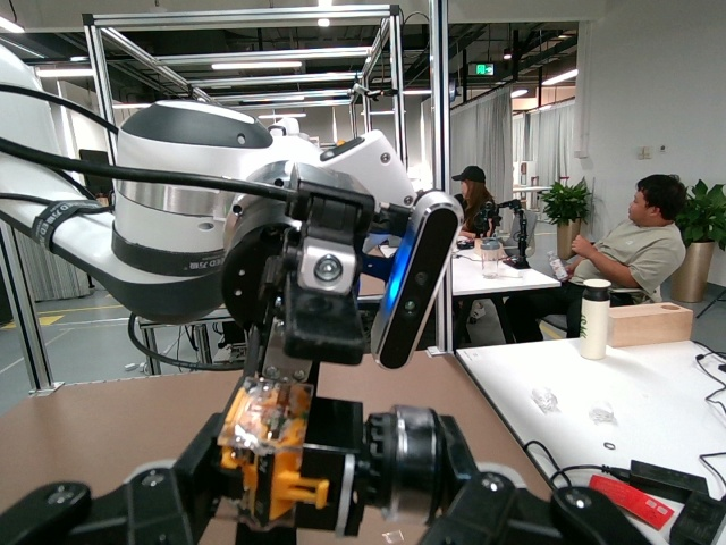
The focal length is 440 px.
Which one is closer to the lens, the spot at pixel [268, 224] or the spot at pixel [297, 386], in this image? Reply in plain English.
Going with the spot at pixel [297, 386].
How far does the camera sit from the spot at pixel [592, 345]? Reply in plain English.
Maybe 1.223 meters.
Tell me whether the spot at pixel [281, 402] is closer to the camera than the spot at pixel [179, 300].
yes
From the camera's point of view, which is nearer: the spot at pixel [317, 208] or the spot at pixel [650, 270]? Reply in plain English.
The spot at pixel [317, 208], I think.
